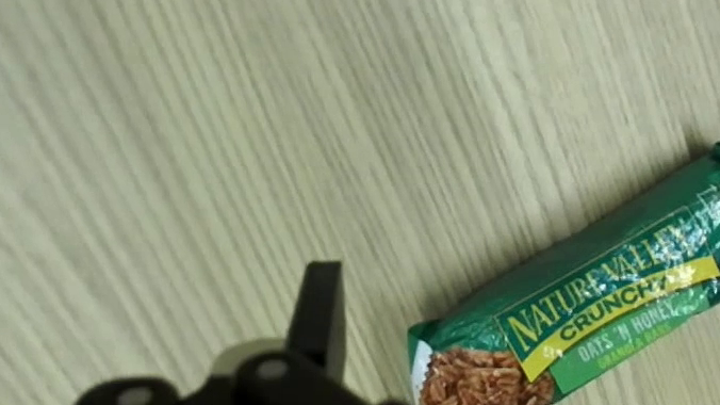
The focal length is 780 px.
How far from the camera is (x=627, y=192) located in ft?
0.802

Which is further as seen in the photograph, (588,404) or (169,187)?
(588,404)

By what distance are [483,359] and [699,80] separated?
10.9 cm

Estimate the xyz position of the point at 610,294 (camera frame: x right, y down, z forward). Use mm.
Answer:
(75, 28, 228)

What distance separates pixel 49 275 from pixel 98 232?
0.019 meters

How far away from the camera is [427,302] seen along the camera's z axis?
0.817 ft

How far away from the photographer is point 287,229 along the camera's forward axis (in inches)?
9.30

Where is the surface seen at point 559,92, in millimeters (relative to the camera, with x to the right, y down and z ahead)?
(60, -33, 232)

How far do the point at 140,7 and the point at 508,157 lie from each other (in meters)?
0.114

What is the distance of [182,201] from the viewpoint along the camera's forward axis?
0.230 meters

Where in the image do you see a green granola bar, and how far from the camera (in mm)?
(588, 293), 228 mm

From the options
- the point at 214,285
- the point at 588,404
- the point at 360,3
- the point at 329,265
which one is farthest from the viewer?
the point at 588,404

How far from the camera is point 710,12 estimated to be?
0.229 metres

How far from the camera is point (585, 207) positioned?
24.5cm

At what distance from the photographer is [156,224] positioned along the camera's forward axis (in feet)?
0.758

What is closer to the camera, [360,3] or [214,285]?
[360,3]

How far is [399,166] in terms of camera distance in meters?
0.234
